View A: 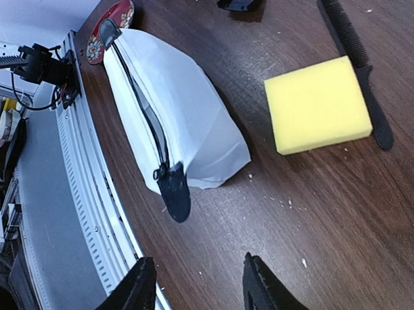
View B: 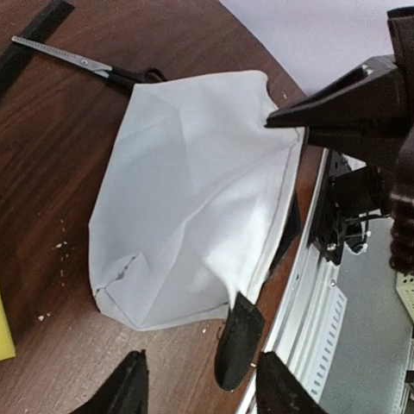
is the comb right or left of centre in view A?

right

